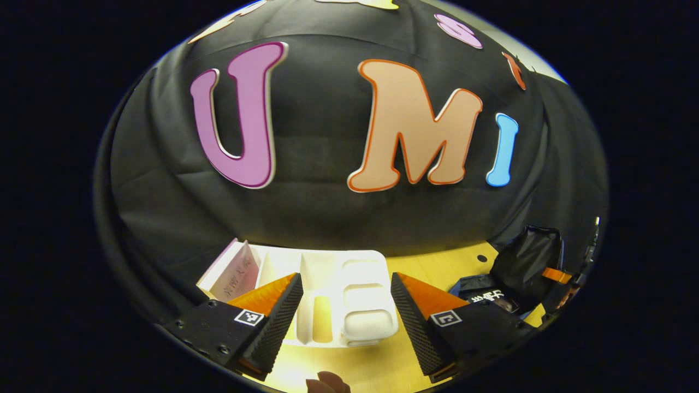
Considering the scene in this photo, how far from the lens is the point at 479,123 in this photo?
0.337 m

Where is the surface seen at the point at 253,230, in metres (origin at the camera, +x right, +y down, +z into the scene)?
(-0.275, 0.103, 0.438)

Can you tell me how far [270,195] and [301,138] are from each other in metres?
0.167

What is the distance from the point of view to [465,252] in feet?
1.972

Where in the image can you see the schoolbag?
(480, 286)

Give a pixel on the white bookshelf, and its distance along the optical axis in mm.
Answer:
(349,297), 292 mm

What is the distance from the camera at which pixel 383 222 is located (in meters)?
0.464

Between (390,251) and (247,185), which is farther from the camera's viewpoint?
(390,251)

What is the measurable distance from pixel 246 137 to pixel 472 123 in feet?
1.737

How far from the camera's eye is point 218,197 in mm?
370

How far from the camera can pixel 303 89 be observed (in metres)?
0.266

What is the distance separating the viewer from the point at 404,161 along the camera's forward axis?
36.3 centimetres

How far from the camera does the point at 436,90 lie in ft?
0.919

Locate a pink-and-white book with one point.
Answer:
(236, 273)

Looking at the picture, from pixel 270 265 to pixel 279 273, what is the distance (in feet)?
0.139

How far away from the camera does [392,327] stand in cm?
22.9

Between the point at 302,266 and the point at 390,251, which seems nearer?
the point at 302,266

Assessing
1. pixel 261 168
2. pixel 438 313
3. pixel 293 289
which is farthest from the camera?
pixel 261 168

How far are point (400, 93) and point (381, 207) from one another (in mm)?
305

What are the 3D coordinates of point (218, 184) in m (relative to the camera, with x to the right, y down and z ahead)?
(-0.331, -0.042, 0.352)
